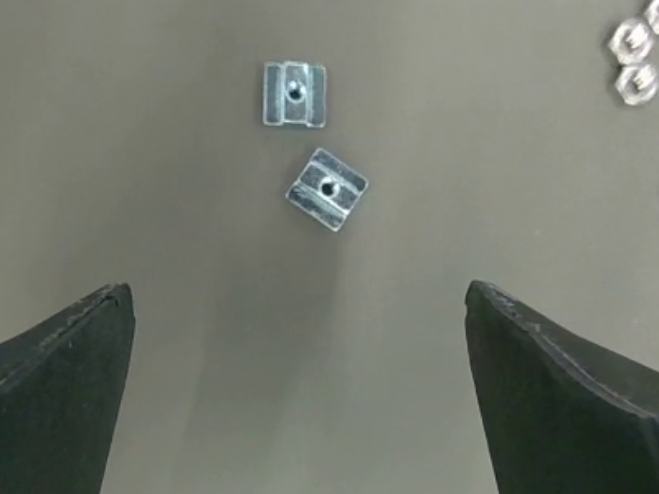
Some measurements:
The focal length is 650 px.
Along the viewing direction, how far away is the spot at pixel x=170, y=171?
198 mm.
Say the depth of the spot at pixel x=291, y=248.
203 mm.
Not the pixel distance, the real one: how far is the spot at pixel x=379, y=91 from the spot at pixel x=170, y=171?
71 mm.
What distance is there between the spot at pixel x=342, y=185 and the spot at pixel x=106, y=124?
76 mm.
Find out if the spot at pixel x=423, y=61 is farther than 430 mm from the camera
No.
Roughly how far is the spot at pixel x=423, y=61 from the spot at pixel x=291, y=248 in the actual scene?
75 mm.
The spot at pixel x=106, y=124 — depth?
195 mm.
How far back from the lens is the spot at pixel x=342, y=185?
201 mm.
